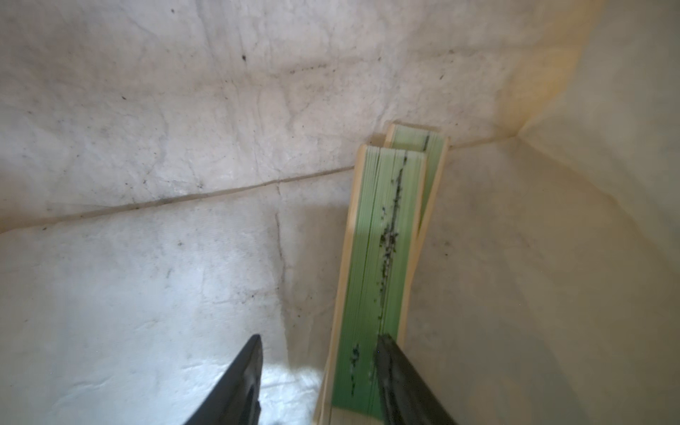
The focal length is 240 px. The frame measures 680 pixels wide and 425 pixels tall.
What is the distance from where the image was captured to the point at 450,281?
0.14 meters

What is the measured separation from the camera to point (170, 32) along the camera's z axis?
116mm

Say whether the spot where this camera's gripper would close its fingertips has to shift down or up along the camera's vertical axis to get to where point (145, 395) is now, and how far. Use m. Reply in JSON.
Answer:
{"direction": "down", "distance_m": 0.033}

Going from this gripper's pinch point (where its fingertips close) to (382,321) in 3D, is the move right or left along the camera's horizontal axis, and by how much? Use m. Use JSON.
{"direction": "right", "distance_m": 0.022}

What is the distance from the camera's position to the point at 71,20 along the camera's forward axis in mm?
112

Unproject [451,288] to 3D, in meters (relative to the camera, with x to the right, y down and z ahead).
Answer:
(0.071, 0.040, 0.137)

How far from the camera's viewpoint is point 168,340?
0.12 m

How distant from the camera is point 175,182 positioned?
0.13 m

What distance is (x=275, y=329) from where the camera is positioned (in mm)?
127

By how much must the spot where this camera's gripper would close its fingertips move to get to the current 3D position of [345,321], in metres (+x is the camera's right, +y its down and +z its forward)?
(0.007, -0.009, 0.004)

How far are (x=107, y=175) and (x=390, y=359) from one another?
160mm

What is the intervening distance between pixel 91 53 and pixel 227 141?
7.3cm

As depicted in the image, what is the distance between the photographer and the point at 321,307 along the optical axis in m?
0.13

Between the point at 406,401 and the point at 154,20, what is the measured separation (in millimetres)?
177

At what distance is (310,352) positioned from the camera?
128 mm

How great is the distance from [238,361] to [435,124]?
0.14m

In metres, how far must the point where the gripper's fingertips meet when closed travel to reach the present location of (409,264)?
0.05

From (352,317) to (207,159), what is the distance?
10.6cm

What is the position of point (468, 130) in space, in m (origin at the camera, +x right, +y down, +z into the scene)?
(0.082, -0.044, 0.139)

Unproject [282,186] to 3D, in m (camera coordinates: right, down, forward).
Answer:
(-0.027, -0.014, 0.139)

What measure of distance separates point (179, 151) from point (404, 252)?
0.12 meters

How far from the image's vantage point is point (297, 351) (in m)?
0.13
